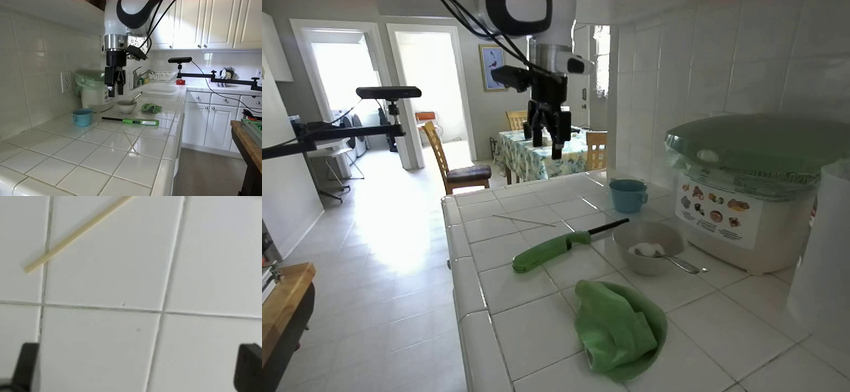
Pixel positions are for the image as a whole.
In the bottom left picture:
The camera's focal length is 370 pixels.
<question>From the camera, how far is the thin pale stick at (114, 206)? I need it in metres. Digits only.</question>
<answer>0.306</answer>
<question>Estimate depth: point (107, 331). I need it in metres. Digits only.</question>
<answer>0.334</answer>
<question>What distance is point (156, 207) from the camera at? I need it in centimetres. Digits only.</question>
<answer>31.7</answer>
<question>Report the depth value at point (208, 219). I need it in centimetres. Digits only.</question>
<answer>33.3</answer>
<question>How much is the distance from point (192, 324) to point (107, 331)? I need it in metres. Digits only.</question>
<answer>0.081</answer>
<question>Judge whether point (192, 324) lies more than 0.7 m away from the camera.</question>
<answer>No</answer>
